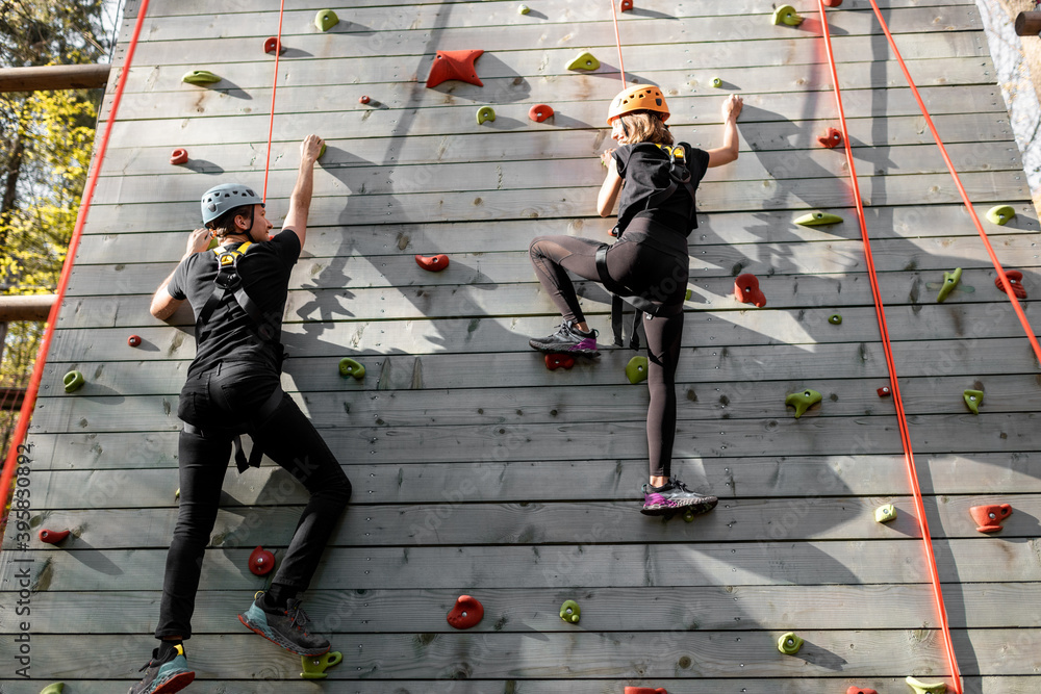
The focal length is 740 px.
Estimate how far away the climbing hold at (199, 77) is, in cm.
336.9
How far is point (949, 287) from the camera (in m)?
2.828
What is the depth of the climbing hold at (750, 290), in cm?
287.3
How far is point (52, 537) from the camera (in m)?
2.688
